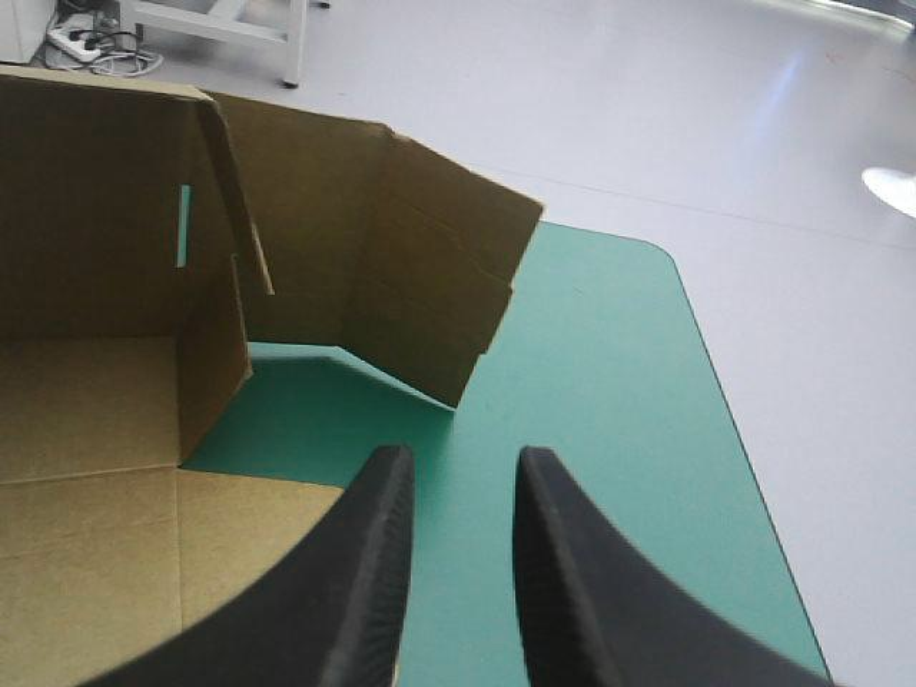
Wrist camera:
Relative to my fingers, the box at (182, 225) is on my left.
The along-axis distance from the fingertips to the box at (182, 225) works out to 29.2 cm.
